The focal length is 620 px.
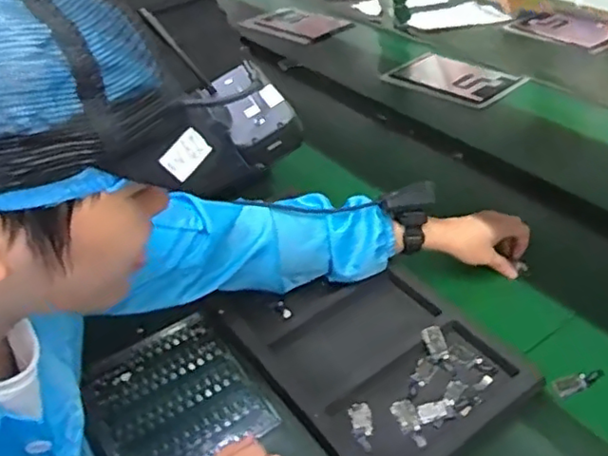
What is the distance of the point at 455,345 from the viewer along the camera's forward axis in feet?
2.29

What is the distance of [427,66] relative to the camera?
1.42 metres

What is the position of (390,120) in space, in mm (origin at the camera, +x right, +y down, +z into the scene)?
(195, -240, 1366)

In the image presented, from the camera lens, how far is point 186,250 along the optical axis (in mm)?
676

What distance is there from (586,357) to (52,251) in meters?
0.60

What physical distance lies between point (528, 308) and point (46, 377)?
0.56m

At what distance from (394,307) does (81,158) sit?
462 millimetres

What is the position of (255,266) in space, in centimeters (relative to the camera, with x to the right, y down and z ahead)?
(-5.5, 4.4, 71.2)

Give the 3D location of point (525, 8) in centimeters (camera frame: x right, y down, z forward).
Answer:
(60.8, -60.3, 164.1)

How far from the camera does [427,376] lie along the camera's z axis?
668mm

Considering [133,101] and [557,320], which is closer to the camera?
[133,101]

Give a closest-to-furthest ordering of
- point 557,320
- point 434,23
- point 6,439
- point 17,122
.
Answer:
1. point 17,122
2. point 6,439
3. point 557,320
4. point 434,23

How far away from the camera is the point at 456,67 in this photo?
4.470ft

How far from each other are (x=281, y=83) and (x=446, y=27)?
0.54 meters

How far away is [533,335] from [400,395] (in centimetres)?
20.7

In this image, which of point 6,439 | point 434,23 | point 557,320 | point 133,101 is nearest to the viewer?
point 133,101

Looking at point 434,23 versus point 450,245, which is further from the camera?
point 434,23

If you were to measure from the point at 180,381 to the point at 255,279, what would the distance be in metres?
0.15

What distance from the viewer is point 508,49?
1.63 m

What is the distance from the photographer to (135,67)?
0.38 meters

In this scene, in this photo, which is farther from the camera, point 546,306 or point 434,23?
point 434,23

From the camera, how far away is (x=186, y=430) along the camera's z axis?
2.253 ft

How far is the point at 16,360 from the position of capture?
497mm
